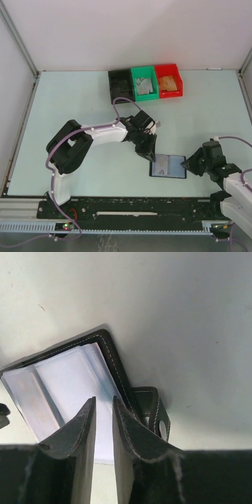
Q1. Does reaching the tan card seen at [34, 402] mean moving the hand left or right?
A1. Left

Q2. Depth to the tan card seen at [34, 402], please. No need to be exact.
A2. 8 in

